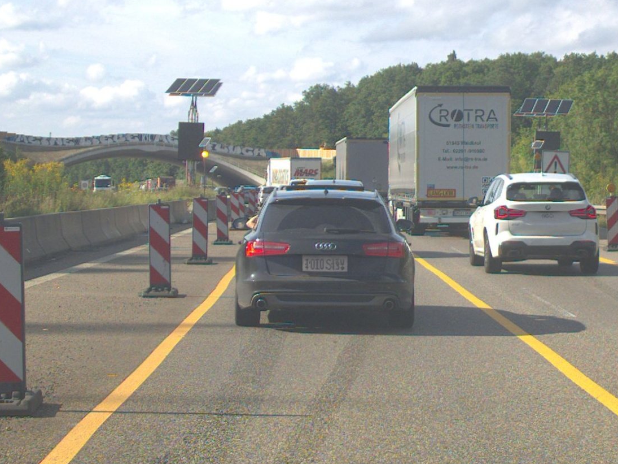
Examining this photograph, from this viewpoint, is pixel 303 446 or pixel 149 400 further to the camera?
pixel 149 400

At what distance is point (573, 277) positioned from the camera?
30492 mm

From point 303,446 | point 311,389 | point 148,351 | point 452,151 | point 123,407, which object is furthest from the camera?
point 452,151

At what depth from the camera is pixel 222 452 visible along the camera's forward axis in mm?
10943

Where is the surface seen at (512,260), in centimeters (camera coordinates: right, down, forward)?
(334, 47, 3164)

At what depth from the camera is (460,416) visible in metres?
12.7

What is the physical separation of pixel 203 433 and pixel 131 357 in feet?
16.7

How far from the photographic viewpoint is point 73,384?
14449mm

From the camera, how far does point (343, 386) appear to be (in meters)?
14.4

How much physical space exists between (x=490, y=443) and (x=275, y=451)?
1303mm

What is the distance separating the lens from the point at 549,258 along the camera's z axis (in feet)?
103

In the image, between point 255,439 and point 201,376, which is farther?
point 201,376

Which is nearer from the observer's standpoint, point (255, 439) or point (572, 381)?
point (255, 439)

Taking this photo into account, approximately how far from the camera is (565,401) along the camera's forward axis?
1361 centimetres

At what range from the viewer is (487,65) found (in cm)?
5144

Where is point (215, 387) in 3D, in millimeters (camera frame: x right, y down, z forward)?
(-687, 1131, 14218)

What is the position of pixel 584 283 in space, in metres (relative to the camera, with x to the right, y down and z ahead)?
(4.12, 0.76, 28.80)

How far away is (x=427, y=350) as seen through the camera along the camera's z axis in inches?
691

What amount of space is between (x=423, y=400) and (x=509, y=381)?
5.04 feet

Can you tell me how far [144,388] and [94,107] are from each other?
244 cm

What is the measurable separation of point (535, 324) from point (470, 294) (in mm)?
5452

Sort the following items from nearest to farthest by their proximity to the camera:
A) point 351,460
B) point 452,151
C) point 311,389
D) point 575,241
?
point 351,460 < point 311,389 < point 575,241 < point 452,151

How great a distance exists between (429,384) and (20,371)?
11.1ft
